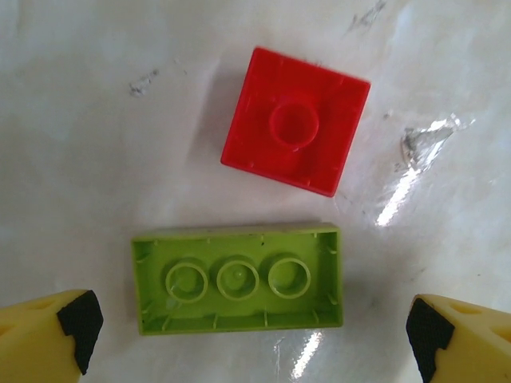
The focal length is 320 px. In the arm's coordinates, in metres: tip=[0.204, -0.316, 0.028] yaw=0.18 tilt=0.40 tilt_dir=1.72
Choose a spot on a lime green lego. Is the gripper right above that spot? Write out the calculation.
Lime green lego: at (252, 278)
Going straight down, the gripper lands at: (252, 296)
Offset right in the picture ≈ 0.000 m
Offset up in the picture ≈ 0.006 m
Picture right, in the arm's axes = (cos(yaw), sin(yaw)) = (cos(0.18), sin(0.18)) = (0.984, 0.179)
Picture up, in the arm's axes = (-sin(yaw), cos(yaw)) = (-0.179, 0.984)
Move = offset right × picture right + offset up × picture up = 0.000 × (0.984, 0.179) + 0.006 × (-0.179, 0.984) = (-0.001, 0.006) m
Goal = tip + move = (0.204, -0.316) + (-0.001, 0.006) = (0.203, -0.310) m
Distance to move = √((-0.001)² + 0.006²) = 0.006 m
Lined up (within 0.02 m)? 0.006 < 0.02, so yes
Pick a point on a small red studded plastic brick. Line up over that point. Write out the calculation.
Small red studded plastic brick: at (299, 109)
Going straight down, the gripper lands at: (252, 296)
Offset right in the picture ≈ 0.013 m
Offset up in the picture ≈ 0.058 m
Picture right, in the arm's axes = (cos(yaw), sin(yaw)) = (cos(0.18), sin(0.18)) = (0.984, 0.179)
Picture up, in the arm's axes = (-sin(yaw), cos(yaw)) = (-0.179, 0.984)
Move = offset right × picture right + offset up × picture up = 0.013 × (0.984, 0.179) + 0.058 × (-0.179, 0.984) = (0.002, 0.059) m
Goal = tip + move = (0.204, -0.316) + (0.002, 0.059) = (0.206, -0.257) m
Distance to move = √(0.002² + 0.059²) = 0.059 m
Lined up before moving (within 0.02 m)? 0.059 ≥ 0.02, so no
